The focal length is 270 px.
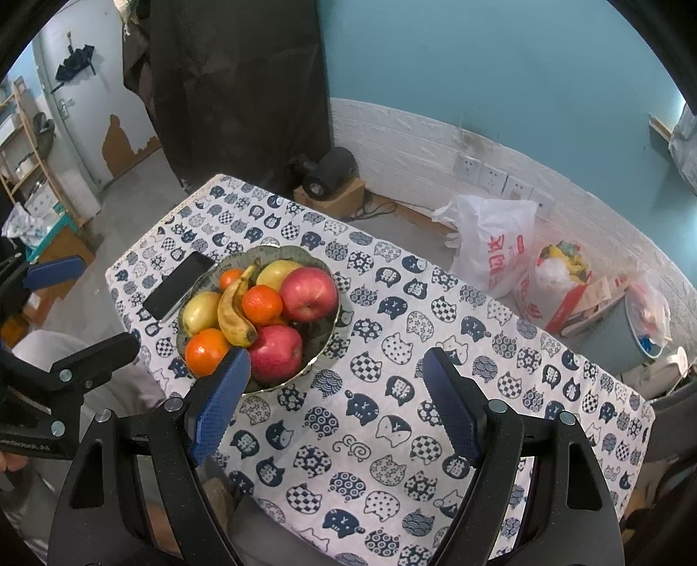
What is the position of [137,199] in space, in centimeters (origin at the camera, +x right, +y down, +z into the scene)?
(-135.6, -56.2, 139.8)

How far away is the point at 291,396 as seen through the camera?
0.315 metres

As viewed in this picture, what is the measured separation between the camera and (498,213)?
63.4 cm

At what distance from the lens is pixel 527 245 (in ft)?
2.087

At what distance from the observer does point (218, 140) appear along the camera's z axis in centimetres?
63.7

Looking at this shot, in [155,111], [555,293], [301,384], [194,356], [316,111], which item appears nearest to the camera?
[194,356]

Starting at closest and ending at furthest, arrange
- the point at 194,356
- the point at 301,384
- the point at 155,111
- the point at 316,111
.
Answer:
the point at 194,356
the point at 301,384
the point at 155,111
the point at 316,111

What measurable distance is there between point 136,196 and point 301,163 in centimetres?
139.7

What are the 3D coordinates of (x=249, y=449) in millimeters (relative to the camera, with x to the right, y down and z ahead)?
(-106, 203, 269)

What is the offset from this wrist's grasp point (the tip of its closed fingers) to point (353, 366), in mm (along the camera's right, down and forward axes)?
(20, 67, 189)

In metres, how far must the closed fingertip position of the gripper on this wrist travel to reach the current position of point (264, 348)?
0.180

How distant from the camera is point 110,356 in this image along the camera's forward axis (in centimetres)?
9.3

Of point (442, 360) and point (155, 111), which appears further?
point (155, 111)

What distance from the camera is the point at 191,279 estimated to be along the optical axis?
446 mm

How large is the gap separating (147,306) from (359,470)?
0.440 meters

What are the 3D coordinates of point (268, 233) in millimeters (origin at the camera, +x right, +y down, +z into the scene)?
(-131, -93, 501)

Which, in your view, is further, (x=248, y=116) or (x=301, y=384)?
(x=248, y=116)

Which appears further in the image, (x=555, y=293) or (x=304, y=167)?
(x=304, y=167)

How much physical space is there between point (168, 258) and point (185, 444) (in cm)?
53.4

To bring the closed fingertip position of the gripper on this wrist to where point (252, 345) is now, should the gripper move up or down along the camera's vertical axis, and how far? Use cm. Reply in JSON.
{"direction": "down", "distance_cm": 3.5}

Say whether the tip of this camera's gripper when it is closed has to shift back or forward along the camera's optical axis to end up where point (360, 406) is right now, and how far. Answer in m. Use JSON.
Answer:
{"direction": "forward", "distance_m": 0.163}

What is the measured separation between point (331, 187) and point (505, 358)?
76.8cm

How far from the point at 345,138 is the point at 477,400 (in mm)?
1049

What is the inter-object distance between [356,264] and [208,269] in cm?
27.2

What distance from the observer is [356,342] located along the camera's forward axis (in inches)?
13.40

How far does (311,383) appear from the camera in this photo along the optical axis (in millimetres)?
319

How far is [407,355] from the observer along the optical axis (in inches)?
12.87
